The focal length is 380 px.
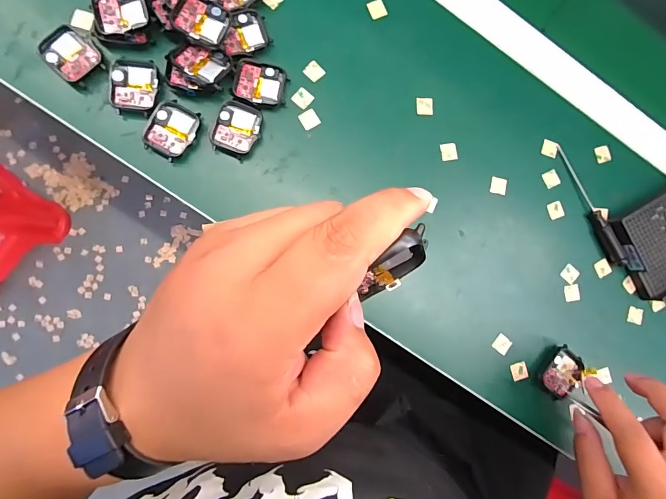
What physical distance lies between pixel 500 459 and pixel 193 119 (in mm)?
524

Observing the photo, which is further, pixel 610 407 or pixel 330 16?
pixel 330 16

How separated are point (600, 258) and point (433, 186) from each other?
7.28 inches

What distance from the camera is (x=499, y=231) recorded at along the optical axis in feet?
1.193

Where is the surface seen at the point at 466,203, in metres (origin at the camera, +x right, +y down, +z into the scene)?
(0.130, -0.045, 0.360)

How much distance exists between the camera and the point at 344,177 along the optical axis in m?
0.355

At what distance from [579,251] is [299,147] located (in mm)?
294

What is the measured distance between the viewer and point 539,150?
14.52 inches

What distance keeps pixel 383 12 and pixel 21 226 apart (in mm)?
932

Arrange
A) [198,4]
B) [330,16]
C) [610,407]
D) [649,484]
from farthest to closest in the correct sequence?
[330,16] → [198,4] → [610,407] → [649,484]

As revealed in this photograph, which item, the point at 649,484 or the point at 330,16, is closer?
the point at 649,484

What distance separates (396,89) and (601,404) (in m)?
0.319

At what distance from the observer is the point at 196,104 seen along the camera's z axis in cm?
34.3

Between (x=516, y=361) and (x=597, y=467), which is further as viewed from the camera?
(x=516, y=361)

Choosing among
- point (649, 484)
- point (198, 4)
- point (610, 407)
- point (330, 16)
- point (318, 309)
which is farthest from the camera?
point (330, 16)

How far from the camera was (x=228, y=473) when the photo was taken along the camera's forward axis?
26.1 cm

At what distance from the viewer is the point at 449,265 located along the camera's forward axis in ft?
1.165

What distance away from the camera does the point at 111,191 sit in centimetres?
102.0

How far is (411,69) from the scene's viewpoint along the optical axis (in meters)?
0.362

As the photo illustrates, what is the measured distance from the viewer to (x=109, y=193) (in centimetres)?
101.9

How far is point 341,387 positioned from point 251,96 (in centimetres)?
28.4

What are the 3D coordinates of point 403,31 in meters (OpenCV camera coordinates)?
(0.069, -0.210, 0.362)

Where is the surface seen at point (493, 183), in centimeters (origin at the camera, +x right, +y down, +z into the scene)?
(15.7, -6.4, 36.2)
